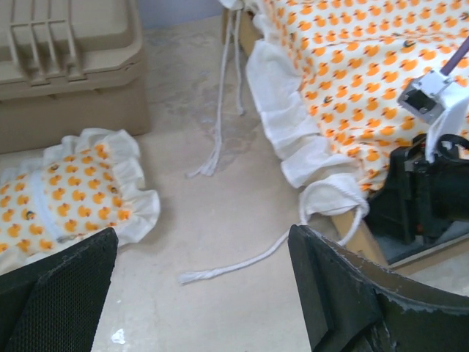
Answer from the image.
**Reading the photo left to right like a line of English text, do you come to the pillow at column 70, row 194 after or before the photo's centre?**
Before.

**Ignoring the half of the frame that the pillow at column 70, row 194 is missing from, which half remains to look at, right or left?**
Left.

